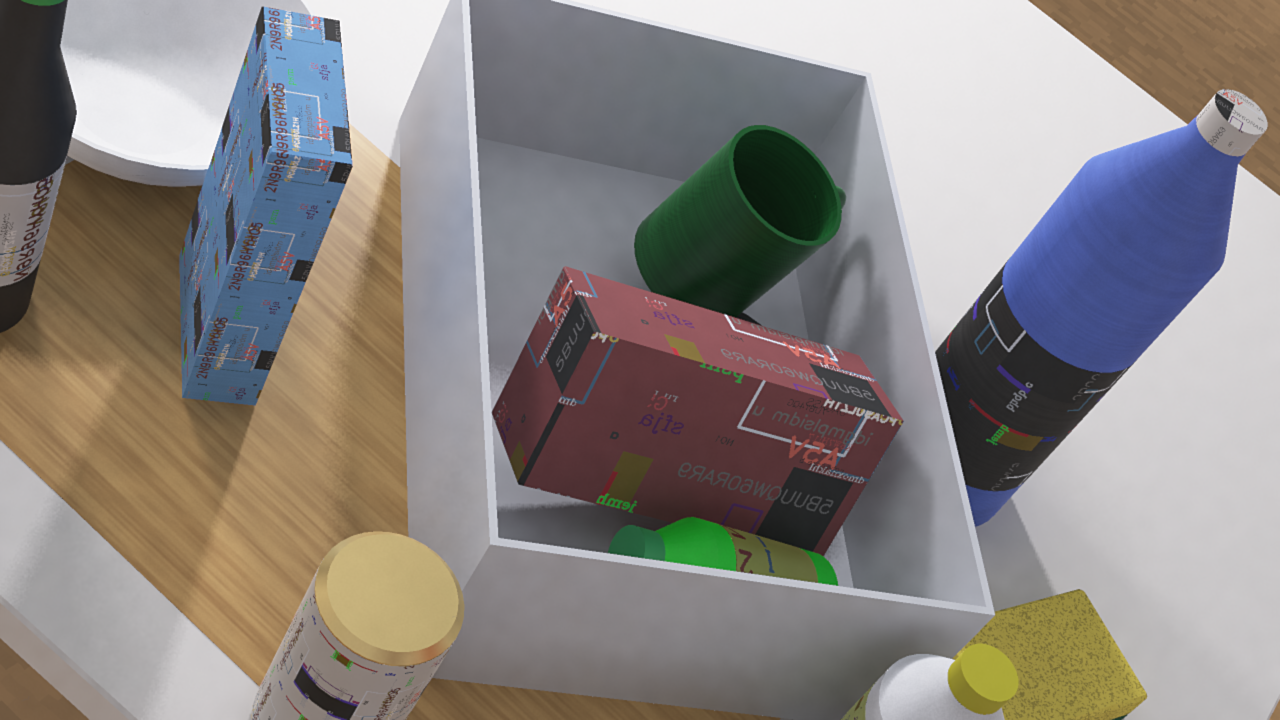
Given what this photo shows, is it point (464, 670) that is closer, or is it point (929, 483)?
point (464, 670)

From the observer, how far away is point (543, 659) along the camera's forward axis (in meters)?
0.975

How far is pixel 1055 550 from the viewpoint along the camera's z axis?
1.198m

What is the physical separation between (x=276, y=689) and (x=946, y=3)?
2.765ft

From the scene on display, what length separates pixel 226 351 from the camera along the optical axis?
0.999m

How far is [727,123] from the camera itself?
1.231 m

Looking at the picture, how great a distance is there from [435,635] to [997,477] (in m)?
0.413

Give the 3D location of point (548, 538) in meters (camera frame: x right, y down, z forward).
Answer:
(-0.048, 0.094, 1.055)

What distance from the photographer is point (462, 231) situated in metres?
1.026

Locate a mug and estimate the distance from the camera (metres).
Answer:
[725,232], 1.097 metres

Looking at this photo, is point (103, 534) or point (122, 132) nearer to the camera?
point (103, 534)

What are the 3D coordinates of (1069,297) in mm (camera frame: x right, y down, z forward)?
(222, -32, 1039)

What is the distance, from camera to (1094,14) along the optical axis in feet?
10.752

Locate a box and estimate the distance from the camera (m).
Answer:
[691, 414], 1.010 m

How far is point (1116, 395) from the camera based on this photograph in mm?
1307

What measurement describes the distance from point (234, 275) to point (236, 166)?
53mm

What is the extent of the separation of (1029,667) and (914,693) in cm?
18.0

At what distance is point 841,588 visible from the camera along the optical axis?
3.128 feet

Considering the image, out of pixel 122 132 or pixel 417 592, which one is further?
pixel 122 132
